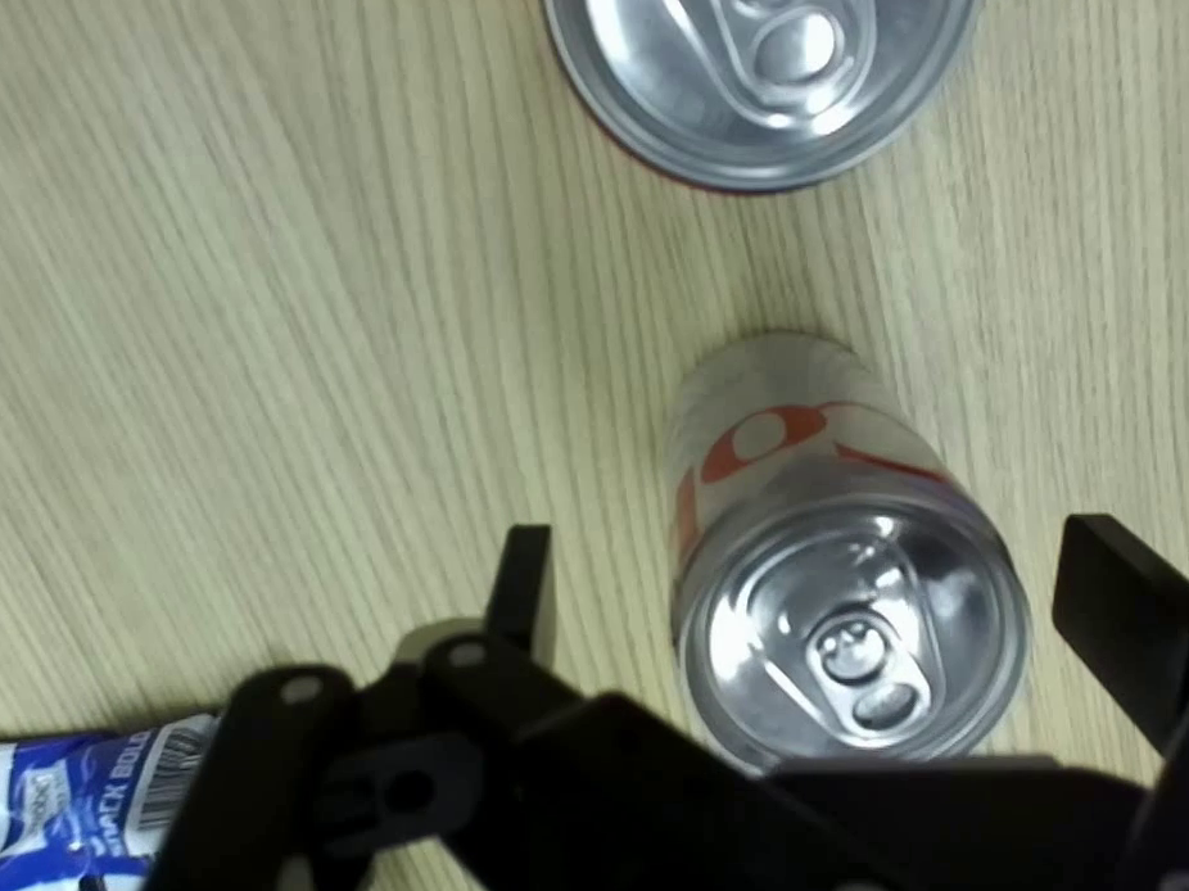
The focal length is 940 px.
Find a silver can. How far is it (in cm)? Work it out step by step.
Location: (846, 588)
Edges: (675, 559), (997, 534)
Apparent size = √((997 − 675)² + (559 − 534)²) = 323 px
Real size ≈ 4.9 cm
Distance = focal length × real size ÷ apparent size = 940 × 4.9 ÷ 323 = 14.3 cm
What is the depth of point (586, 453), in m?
0.247
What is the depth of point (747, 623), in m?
0.144
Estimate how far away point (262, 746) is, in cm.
9.6
